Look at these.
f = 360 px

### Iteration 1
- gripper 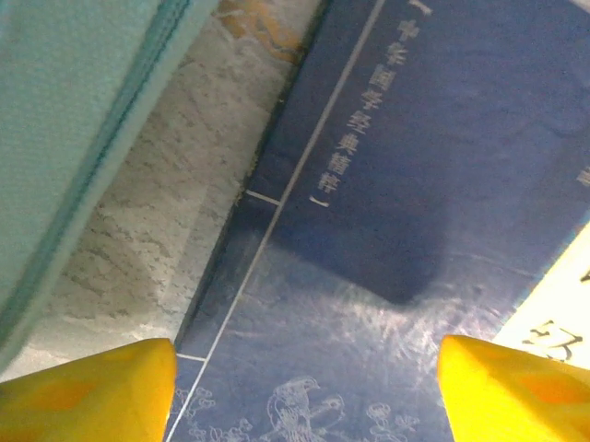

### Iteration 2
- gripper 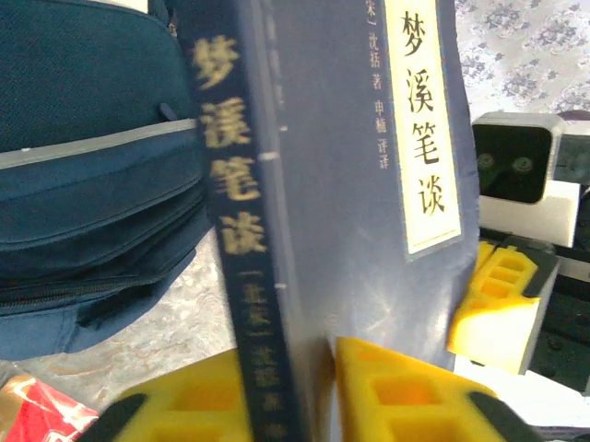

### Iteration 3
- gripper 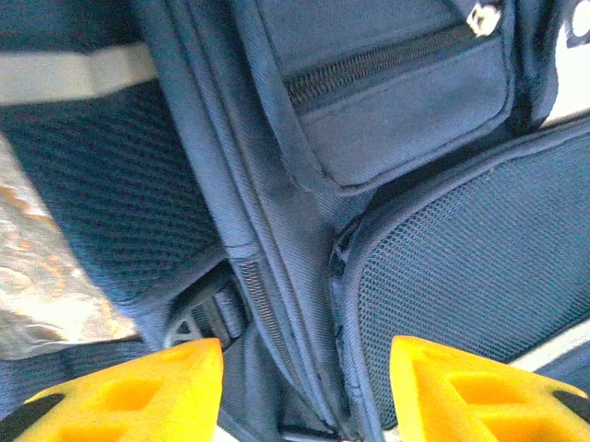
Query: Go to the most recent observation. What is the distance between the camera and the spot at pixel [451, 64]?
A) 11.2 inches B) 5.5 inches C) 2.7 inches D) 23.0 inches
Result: B) 5.5 inches
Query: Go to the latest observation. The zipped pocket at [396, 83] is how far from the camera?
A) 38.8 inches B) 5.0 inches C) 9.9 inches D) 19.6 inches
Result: B) 5.0 inches
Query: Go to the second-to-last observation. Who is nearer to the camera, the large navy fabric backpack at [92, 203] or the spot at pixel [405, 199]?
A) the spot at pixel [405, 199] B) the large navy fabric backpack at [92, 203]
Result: A) the spot at pixel [405, 199]
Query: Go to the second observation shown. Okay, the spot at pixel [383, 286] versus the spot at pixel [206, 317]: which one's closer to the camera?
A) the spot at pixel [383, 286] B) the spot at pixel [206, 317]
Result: A) the spot at pixel [383, 286]
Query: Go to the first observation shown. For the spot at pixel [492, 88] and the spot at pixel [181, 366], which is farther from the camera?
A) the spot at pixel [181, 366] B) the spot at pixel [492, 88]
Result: A) the spot at pixel [181, 366]
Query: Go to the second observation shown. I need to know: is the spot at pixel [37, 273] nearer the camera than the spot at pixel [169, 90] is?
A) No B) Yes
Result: B) Yes
